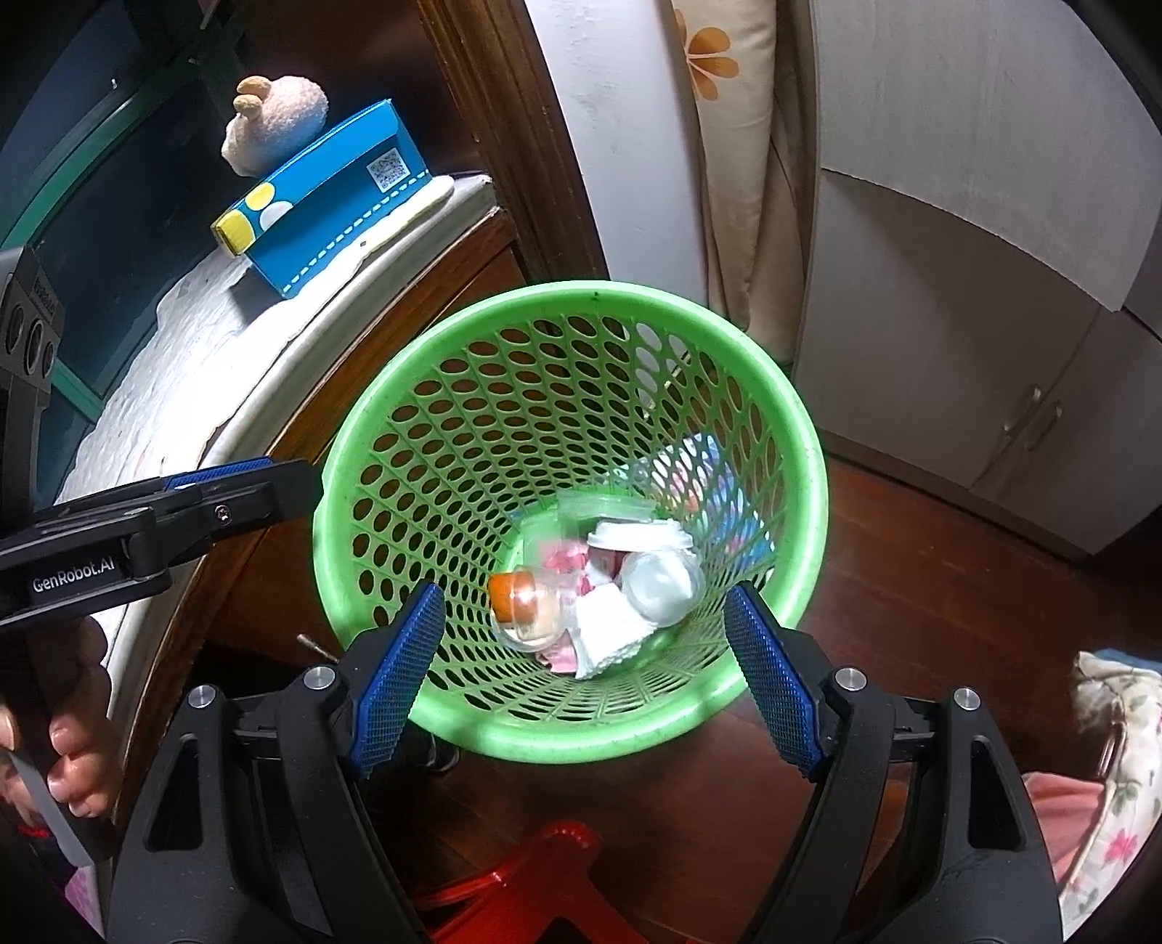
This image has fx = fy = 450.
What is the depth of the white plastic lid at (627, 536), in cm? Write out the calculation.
Real size ≈ 8.9 cm
Endpoints: (587, 537), (690, 535)
Size in pixels = √((690 − 587)² + (537 − 535)²) = 103 px
Distance from the camera = focal length × real size ÷ size in pixels = 450 × 8.9 ÷ 103 = 38.9 cm
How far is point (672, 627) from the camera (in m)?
0.344
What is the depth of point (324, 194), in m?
0.234
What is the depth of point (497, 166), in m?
0.290
